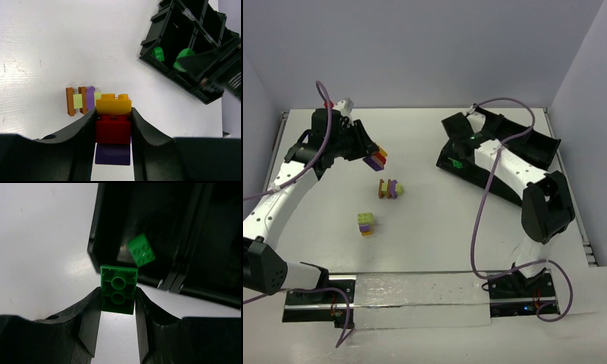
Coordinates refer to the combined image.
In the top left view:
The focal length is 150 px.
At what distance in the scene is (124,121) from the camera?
127 mm

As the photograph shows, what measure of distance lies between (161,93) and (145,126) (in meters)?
0.425

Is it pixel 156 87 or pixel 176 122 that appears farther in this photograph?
pixel 176 122

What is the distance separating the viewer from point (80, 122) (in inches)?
3.94

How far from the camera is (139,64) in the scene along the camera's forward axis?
0.449 metres

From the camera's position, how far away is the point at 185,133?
569mm

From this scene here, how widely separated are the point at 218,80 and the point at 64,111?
331 mm

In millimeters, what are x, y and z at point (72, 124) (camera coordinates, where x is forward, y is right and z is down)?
(96, -31, 22)

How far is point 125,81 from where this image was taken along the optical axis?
0.425 meters

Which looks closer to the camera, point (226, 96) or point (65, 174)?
point (65, 174)

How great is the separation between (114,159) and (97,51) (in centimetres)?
30.9

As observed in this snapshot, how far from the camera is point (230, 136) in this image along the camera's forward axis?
0.720 m

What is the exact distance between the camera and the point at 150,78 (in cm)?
47.2

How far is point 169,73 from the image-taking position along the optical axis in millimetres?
457

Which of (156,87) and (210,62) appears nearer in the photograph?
(210,62)

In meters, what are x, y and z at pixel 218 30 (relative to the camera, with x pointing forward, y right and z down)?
(0.520, 0.353, -0.215)

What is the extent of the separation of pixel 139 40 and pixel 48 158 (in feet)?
1.439
